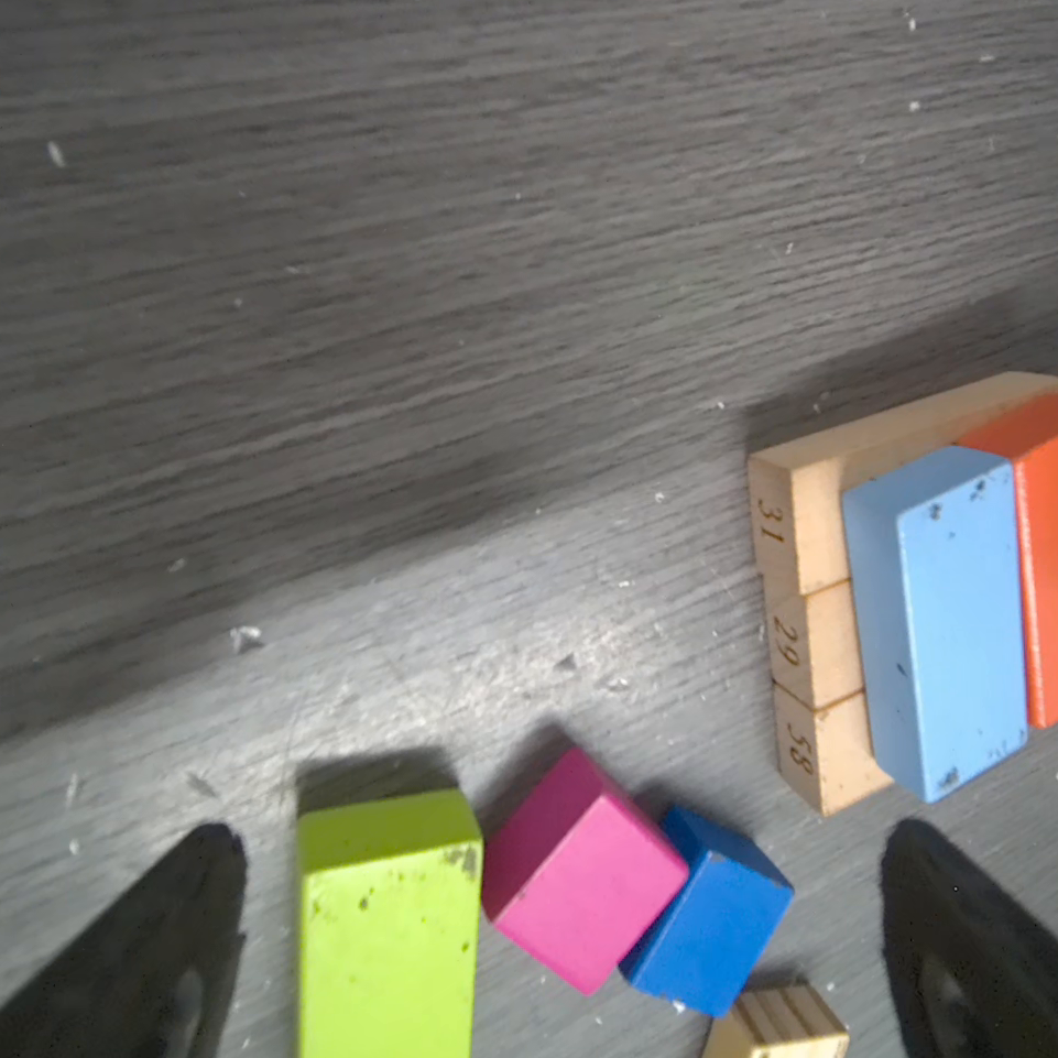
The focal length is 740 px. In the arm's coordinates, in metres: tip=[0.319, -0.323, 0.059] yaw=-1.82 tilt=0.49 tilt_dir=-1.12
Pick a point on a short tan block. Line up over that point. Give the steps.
Short tan block: pixel (781, 1043)
Going straight down, the gripper lands at: (452, 706)
Error right in the picture ≈ 0.071 m
Error up in the picture ≈ -0.085 m
Picture right, in the arm's axes = (cos(yaw), sin(yaw)) = (cos(-1.82), sin(-1.82)) = (-0.247, -0.969)
Picture up, in the arm's axes = (-sin(yaw), cos(yaw)) = (0.969, -0.247)
Move = error right × picture right + error up × picture up = 0.071 × (-0.247, -0.969) + (-0.085) × (0.969, -0.247) = (-0.100, -0.048) m
Target = tip + move = (0.319, -0.323) + (-0.100, -0.048) = (0.219, -0.371) m
Distance to move = √((-0.100)² + (-0.048)²) = 0.111 m
Lined up to begin with (within 0.02 m)? 0.111 ≥ 0.02, so no
